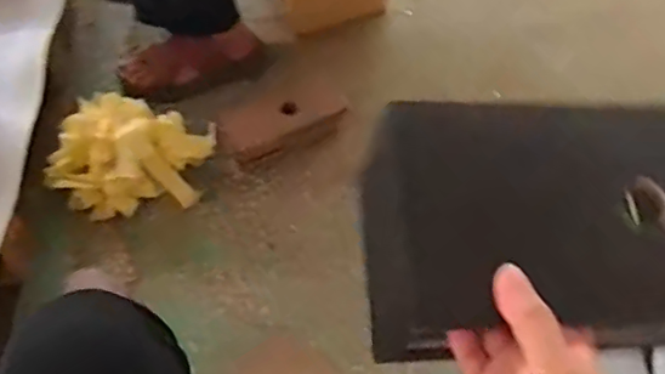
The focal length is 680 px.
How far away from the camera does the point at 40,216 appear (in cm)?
100.3

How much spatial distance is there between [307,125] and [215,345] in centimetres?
39.5

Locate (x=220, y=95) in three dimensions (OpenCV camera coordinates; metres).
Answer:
(-0.196, -0.160, 1.193)

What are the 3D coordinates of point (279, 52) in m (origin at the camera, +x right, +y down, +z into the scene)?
(-0.094, -0.239, 1.220)

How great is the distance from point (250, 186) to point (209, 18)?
17.82 inches

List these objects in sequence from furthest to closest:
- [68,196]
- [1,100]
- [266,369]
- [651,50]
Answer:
[651,50], [1,100], [68,196], [266,369]

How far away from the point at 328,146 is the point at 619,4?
0.679m

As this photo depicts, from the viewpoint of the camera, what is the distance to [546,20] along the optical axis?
1.336 metres

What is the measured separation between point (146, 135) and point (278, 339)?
35.3cm

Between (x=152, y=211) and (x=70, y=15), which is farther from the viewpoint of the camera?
(x=70, y=15)

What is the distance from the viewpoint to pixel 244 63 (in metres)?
1.202

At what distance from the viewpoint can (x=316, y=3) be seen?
1.286m

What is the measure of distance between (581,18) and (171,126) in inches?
32.42

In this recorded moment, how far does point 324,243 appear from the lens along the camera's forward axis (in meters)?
1.009

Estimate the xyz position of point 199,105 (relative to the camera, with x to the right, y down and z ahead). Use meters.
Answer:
(-0.229, -0.141, 1.179)

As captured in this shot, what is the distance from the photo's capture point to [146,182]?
3.343ft

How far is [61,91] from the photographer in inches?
47.14

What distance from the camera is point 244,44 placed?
120.4 centimetres

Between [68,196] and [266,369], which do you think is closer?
[266,369]

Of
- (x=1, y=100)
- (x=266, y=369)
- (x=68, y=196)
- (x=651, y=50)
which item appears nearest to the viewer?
(x=266, y=369)

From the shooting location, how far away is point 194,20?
4.491 feet

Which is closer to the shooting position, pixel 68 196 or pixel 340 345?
pixel 340 345

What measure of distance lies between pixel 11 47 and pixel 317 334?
2.169 ft
